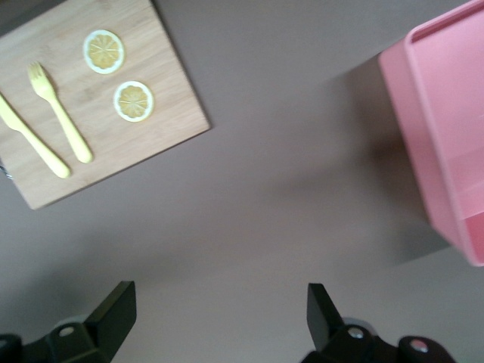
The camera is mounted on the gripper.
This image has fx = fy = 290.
Figure out whether the pink bin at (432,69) lies left or right of the hand. Tell me briefly.
Answer:
Going by the photo, right.
I want to point straight at the pink bin. In my camera view, up or down? Answer in a sentence.
Answer:
It has to go up to point at the pink bin.
How much does the wrist need to advance for the fingertips to be even with the pink bin? Tell me briefly.
Answer:
27.8 centimetres more.
